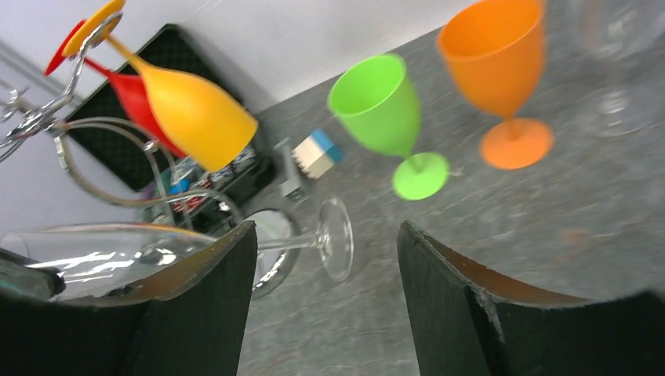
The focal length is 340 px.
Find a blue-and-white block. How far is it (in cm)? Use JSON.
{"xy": [317, 153], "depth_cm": 54.0}
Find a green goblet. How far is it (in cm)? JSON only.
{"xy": [372, 113], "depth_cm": 31.4}
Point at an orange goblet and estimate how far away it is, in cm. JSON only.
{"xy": [490, 41], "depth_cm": 33.2}
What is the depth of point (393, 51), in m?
0.639
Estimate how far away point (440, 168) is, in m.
0.436
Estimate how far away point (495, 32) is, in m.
0.323
